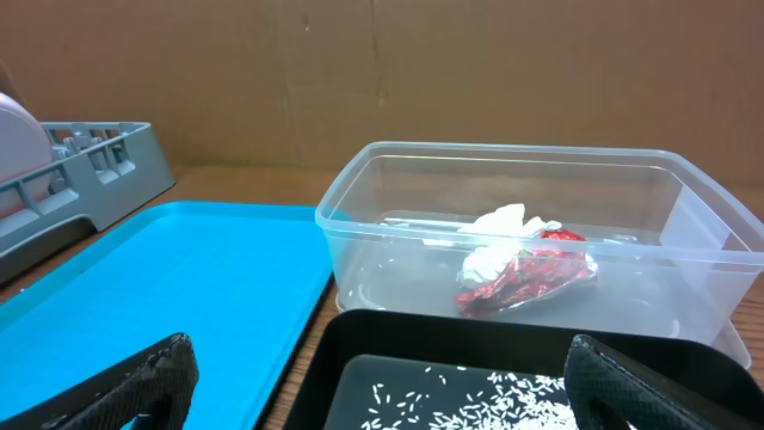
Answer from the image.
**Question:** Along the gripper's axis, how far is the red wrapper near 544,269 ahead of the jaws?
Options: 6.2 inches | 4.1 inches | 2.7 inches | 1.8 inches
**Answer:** 6.2 inches

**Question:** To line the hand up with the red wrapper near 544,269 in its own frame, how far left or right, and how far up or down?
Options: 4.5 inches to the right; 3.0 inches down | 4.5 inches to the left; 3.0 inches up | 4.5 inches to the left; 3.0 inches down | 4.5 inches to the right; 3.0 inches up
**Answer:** 4.5 inches to the right; 3.0 inches down

